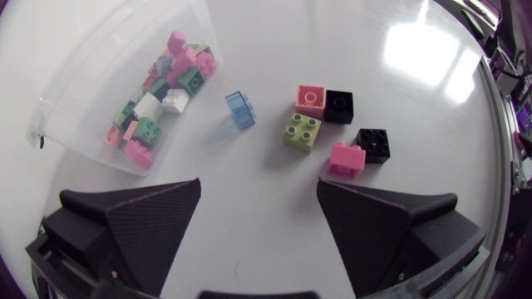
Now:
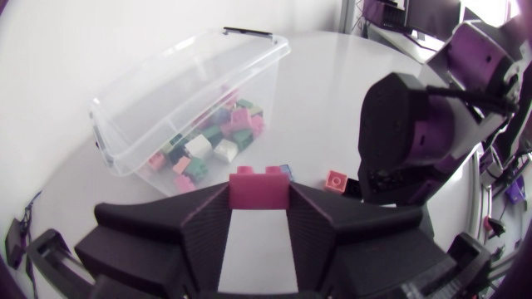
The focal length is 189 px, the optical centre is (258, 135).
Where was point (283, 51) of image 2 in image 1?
out of view
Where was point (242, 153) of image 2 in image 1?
[194, 98]
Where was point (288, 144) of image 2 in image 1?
[246, 74]
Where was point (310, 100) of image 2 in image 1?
[269, 25]
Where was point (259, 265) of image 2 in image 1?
[229, 231]
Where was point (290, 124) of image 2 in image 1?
[247, 53]
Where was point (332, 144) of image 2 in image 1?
[301, 60]
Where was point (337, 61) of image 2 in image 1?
out of view
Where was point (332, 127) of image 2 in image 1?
[299, 43]
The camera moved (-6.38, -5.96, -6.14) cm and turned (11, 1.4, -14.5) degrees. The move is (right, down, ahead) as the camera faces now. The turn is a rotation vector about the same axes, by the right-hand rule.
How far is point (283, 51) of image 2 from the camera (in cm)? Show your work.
Match in image 1: out of view, so can't triangulate
Estimated depth ≈ 24.1 cm
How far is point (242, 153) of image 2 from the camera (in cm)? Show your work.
Match in image 1: (194, 98)
Lens distortion: small
With the camera's turn undone = (194, 98) rotated by (-11, -1.4, 14.5) degrees = (197, 119)
Disparity in x = 197 − 242 = -45 px
Pixels from centre = 197 − 258 = -61 px
Depth = (focal length × move right − pixels from centre × move ahead) ÷ disparity = (189 × (-6.38) − (-61) × (-6.14)) ÷ (-45) = (-1205.82 − 374.54) ÷ (-45) = -1580.36 ÷ (-45) = 35.1 cm
